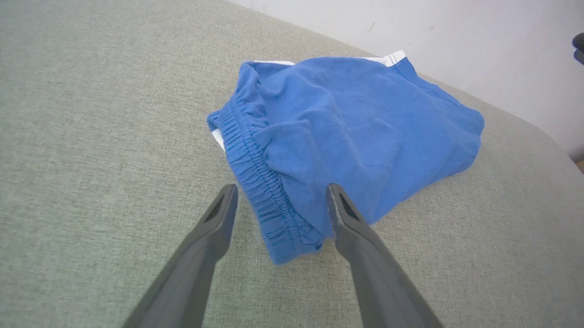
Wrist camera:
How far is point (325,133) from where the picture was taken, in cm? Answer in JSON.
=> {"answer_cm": 13.3}
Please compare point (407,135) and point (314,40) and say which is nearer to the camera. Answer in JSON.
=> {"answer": "point (407,135)"}
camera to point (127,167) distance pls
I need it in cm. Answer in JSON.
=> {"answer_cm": 14.0}
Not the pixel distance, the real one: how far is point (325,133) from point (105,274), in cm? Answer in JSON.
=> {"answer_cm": 13.9}
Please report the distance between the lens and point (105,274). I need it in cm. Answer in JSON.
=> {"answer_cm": 11.3}
